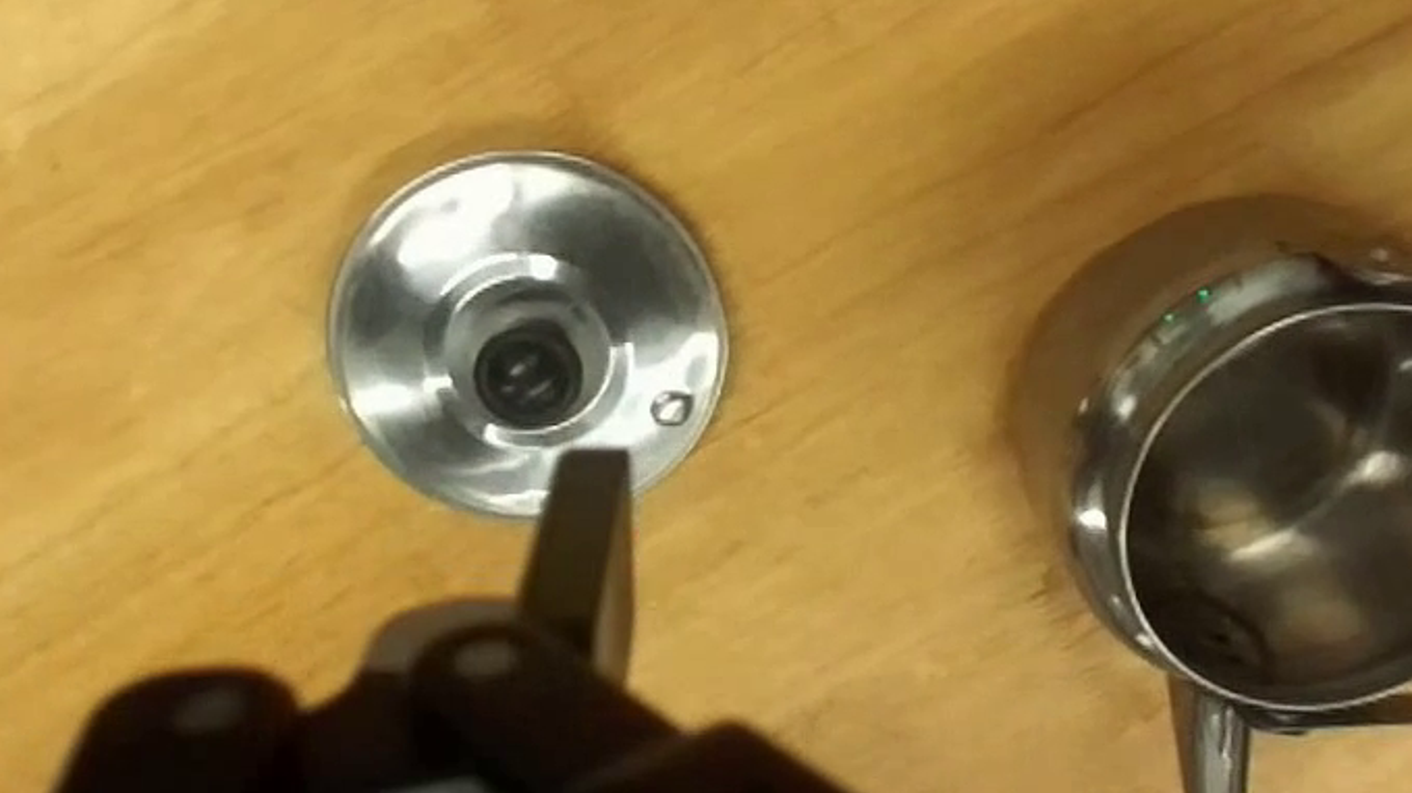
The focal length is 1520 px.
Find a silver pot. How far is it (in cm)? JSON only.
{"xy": [1315, 474], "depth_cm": 39.9}
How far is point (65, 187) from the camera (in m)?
0.355
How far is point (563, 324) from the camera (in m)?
0.358
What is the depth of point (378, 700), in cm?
11.5
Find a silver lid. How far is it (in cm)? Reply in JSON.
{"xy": [530, 297], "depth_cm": 35.6}
